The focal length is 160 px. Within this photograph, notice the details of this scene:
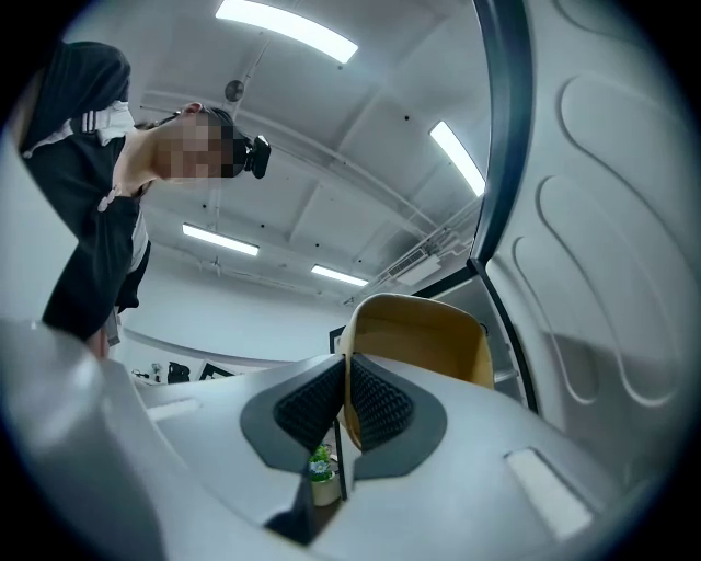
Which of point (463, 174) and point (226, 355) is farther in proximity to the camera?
point (226, 355)

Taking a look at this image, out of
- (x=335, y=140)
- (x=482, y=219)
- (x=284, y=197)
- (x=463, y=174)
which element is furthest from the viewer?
(x=284, y=197)

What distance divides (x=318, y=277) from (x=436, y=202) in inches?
118.14

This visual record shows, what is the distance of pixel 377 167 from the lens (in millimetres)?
2209

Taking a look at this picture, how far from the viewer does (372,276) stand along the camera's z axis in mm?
4170

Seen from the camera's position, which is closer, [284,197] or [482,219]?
[482,219]

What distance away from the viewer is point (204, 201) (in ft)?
6.690

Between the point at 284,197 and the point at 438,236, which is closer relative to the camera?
the point at 284,197

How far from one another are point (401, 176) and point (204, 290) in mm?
4260

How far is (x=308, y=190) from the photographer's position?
91.40 inches

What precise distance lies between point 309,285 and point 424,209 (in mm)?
2952

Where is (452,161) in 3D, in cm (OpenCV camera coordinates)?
(112.9, -124.6, 143.9)

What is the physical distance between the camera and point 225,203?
2.212 metres

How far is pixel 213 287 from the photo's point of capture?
288.1cm

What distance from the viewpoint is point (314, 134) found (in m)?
1.760

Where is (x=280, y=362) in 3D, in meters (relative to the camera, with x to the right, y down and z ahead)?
(-1.430, 1.806, 3.060)

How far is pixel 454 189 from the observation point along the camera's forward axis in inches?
99.06

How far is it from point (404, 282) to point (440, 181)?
2.110 m

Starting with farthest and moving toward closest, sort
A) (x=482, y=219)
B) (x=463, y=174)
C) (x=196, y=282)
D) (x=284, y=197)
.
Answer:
(x=196, y=282), (x=284, y=197), (x=463, y=174), (x=482, y=219)

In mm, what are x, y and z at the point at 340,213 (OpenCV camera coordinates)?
(-170, -1053, 2718)

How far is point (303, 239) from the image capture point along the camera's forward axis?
10.130 ft

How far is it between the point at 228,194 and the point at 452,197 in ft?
12.750

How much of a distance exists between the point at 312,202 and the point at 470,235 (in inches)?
113.53
